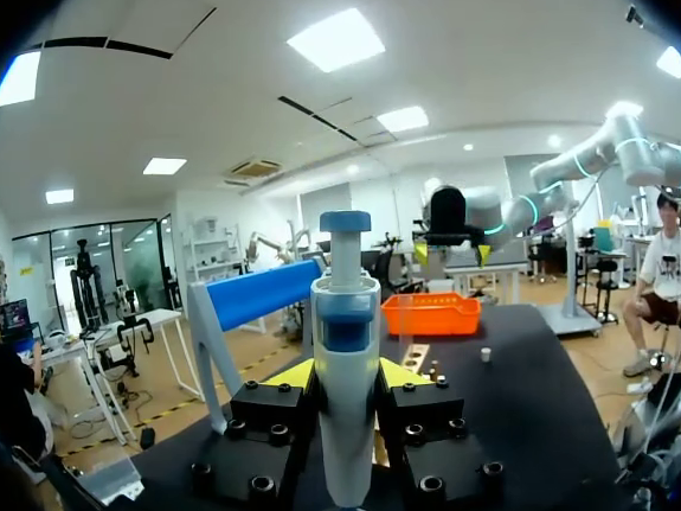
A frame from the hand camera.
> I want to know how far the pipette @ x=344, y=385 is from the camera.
Its depth is about 9cm.
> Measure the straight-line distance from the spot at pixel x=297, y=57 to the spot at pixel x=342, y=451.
The distance is about 235cm.
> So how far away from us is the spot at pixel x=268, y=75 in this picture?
177cm.
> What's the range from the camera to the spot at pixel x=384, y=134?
It's 355cm away.
